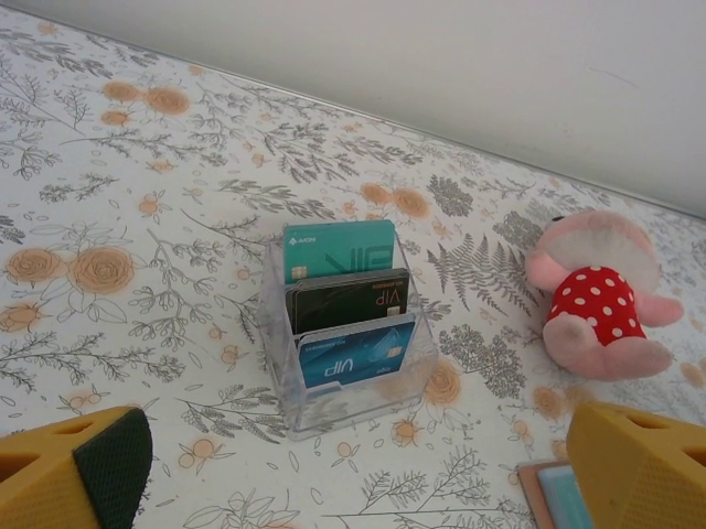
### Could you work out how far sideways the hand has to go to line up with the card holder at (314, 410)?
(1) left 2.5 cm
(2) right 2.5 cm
(1) left 2.5 cm

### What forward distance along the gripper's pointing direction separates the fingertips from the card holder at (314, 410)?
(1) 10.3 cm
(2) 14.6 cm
(2) 14.6 cm

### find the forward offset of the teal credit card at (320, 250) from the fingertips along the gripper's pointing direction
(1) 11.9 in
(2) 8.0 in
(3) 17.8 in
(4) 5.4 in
(2) 8.0 in

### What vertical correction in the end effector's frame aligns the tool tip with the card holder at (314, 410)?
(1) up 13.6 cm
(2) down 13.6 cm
(2) down 13.6 cm

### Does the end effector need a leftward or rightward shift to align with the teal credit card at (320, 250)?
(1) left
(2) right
(1) left

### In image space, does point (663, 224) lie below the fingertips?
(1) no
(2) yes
(1) no

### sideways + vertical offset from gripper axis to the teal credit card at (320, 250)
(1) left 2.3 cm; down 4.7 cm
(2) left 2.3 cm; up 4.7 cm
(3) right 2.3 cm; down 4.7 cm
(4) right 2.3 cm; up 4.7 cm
(1) left 2.3 cm; down 4.7 cm

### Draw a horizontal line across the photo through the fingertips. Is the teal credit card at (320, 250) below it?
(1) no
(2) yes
(1) no

